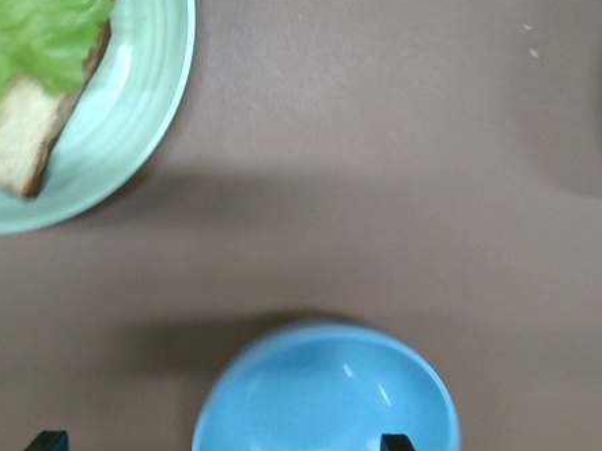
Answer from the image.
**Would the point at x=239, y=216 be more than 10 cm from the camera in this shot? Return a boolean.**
True

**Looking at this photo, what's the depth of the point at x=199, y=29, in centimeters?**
26.5

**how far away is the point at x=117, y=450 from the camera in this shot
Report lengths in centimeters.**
29.5

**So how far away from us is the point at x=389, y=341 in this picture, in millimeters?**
252

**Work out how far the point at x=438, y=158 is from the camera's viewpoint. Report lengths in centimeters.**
29.8

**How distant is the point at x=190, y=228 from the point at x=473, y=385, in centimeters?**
19.6

